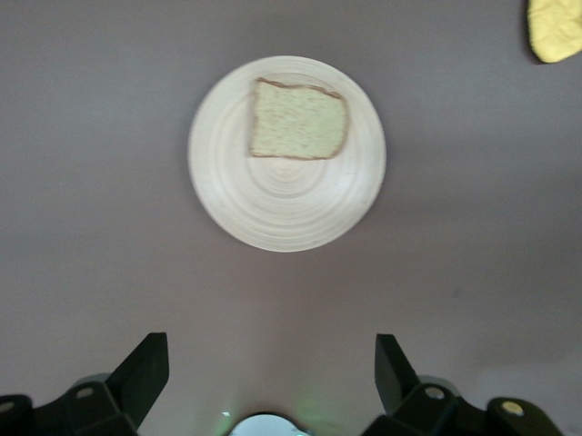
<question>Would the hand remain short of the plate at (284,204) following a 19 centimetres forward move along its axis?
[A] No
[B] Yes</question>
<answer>B</answer>
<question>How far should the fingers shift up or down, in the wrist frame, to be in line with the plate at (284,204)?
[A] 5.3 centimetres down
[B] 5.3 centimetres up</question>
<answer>B</answer>
